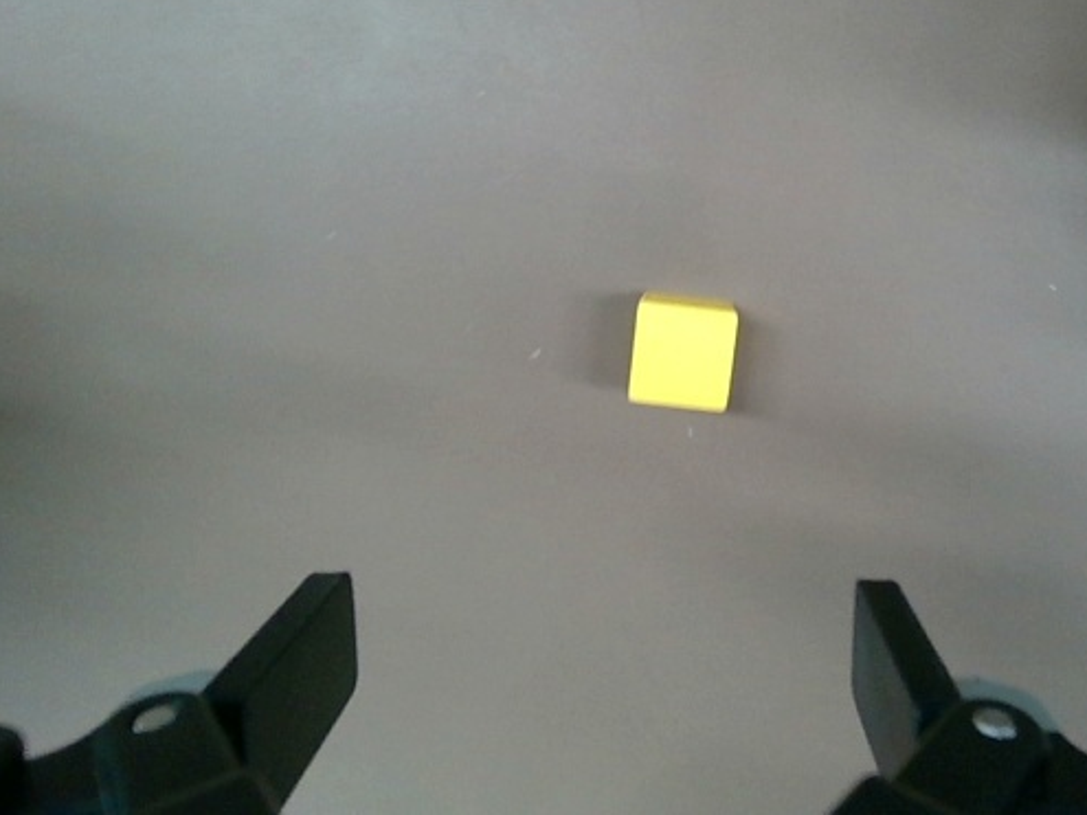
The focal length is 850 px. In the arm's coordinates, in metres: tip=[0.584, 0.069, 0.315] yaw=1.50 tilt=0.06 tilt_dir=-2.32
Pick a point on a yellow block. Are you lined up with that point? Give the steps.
Yellow block: at (686, 337)
Going straight down, the gripper lands at: (666, 369)
Error right in the picture ≈ 0.010 m
Error up in the picture ≈ 0.016 m
Picture right, in the arm's axes = (cos(yaw), sin(yaw)) = (cos(1.50), sin(1.50)) = (0.071, 0.997)
Picture up, in the arm's axes = (-sin(yaw), cos(yaw)) = (-0.997, 0.071)
Move = error right × picture right + error up × picture up = 0.010 × (0.071, 0.997) + 0.016 × (-0.997, 0.071) = (-0.015, 0.011) m
Target = tip + move = (0.584, 0.069) + (-0.015, 0.011) = (0.569, 0.080) m
Length of the move = √((-0.015)² + 0.011²) = 0.019 m
Lined up (within 0.02 m)? 0.019 < 0.02, so yes
